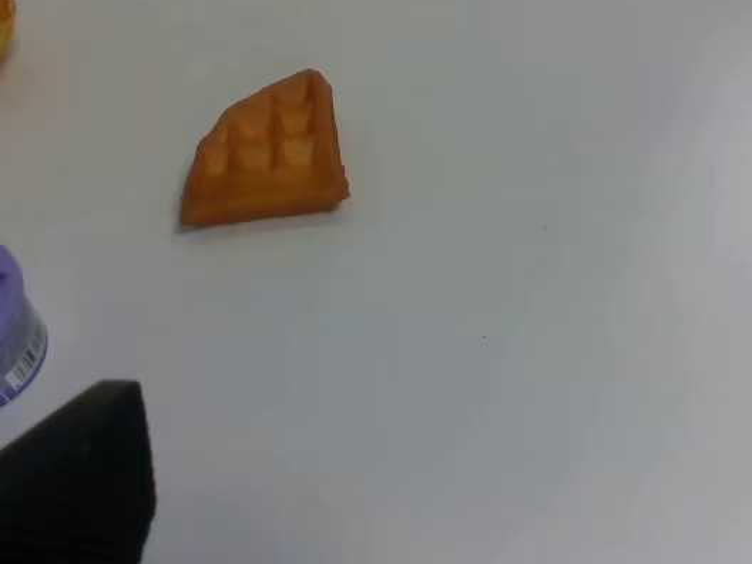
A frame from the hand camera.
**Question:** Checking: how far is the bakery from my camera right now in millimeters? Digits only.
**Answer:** 455

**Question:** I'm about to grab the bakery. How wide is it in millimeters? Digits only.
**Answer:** 74

